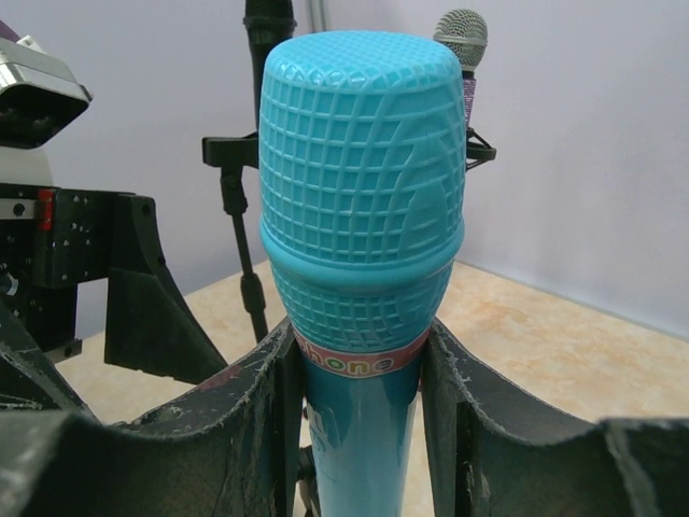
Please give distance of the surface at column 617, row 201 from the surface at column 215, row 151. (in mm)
514 millimetres
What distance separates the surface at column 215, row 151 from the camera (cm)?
44.8 centimetres
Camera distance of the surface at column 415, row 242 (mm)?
85 millimetres
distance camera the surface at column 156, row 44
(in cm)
72.9 centimetres
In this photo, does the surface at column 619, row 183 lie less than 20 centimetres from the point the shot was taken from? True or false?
false
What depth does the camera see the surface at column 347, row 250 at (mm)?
83 millimetres
